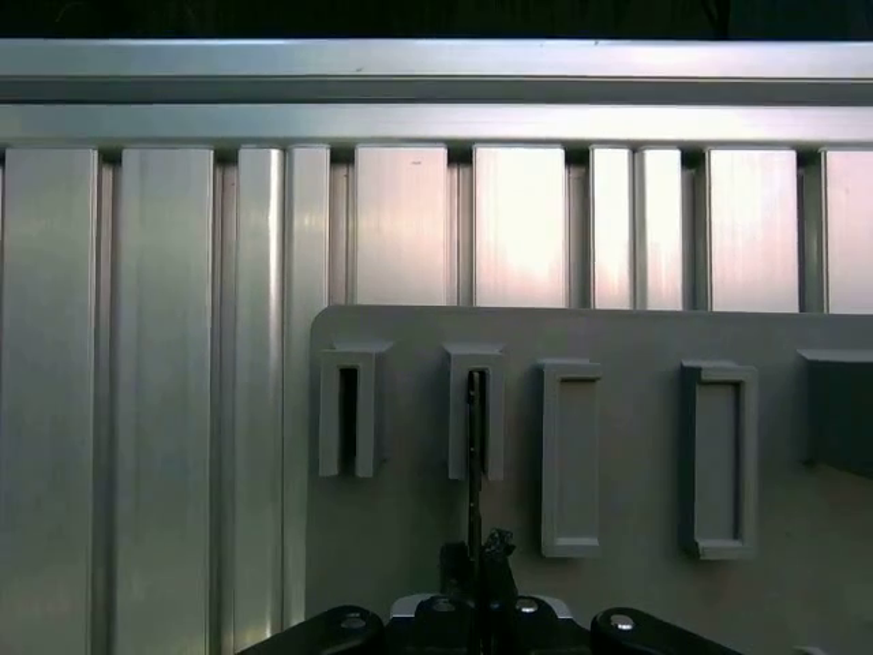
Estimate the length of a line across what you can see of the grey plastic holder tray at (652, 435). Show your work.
True span ~ 9.7 cm
Opposite edges: (588, 614), (594, 311)
Span in the image = sqrt((594 - 588)**2 + (614 - 311)**2) = 303 px
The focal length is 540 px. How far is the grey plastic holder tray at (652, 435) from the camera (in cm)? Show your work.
Depth = focal length * true span / span in the image = 540 * 9.7 / 303 = 17.3 cm
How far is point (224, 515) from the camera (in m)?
0.18
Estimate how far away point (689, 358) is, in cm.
17.4
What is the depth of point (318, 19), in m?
1.04
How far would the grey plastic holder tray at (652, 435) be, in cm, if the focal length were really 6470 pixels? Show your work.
Depth = focal length * true span / span in the image = 6470 * 9.7 / 303 = 207.1 cm
